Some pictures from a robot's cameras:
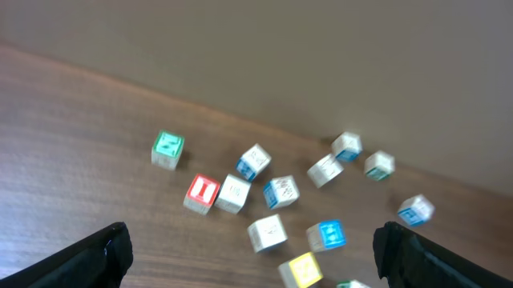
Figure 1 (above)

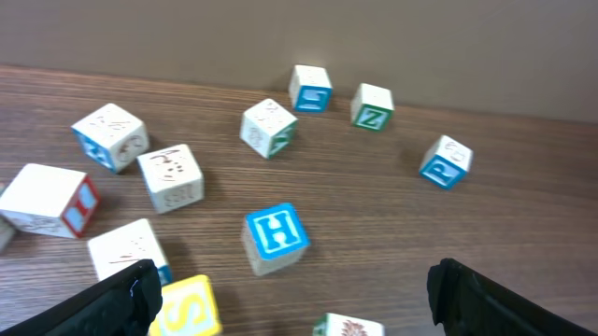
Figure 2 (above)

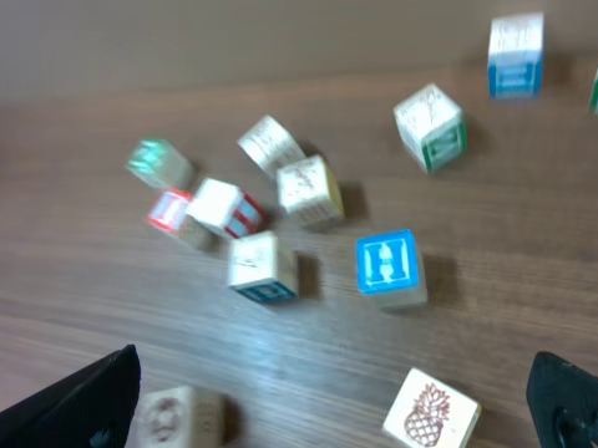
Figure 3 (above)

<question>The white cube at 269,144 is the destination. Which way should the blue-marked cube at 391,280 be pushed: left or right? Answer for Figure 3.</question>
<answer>left</answer>
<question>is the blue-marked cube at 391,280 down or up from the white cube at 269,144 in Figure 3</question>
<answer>down</answer>
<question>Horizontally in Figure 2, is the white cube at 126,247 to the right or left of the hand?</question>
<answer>left</answer>
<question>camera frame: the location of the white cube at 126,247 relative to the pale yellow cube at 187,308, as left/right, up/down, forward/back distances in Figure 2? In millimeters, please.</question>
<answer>left: 35 mm, up: 26 mm, forward: 11 mm</answer>
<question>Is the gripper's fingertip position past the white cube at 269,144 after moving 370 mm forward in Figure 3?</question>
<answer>yes</answer>
